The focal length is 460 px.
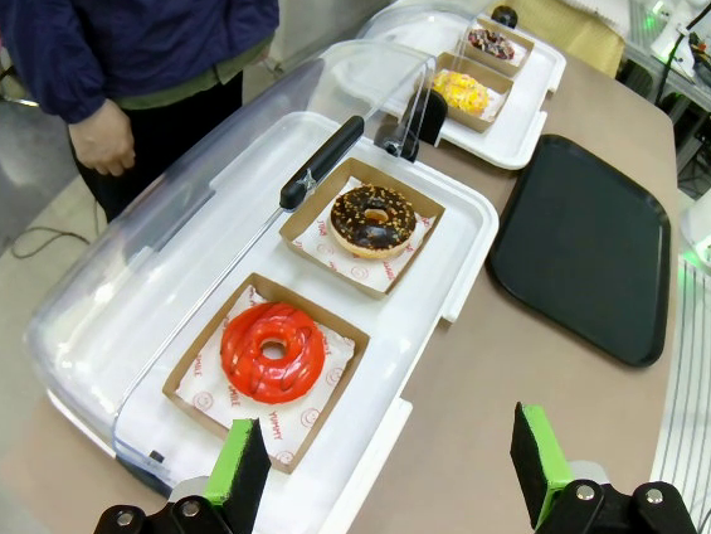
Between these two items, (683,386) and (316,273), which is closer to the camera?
(316,273)

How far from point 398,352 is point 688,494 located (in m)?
0.537

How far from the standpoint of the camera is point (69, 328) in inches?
10.37

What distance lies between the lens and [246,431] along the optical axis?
121mm

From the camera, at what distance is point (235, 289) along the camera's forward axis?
416 millimetres

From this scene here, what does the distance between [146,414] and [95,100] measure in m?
0.399

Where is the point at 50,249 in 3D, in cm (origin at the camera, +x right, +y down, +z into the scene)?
(-117.3, -7.7, 148.8)

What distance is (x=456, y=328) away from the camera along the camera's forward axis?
46.5cm

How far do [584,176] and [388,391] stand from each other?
0.474 metres

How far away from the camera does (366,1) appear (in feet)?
7.145

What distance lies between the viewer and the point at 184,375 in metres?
0.378

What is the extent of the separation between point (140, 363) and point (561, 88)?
844 mm

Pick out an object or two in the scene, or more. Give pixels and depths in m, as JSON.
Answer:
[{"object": "chocolate donut", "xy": [373, 219], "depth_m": 0.488}, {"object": "black tray", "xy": [593, 241], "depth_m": 0.569}]

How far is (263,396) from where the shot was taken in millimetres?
364

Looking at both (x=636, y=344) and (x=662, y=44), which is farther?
(x=662, y=44)

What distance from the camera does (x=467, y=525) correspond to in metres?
0.357

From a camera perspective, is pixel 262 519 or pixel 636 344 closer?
pixel 262 519

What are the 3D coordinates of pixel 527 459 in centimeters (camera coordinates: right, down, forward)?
(4.8, 5.3, 11.4)
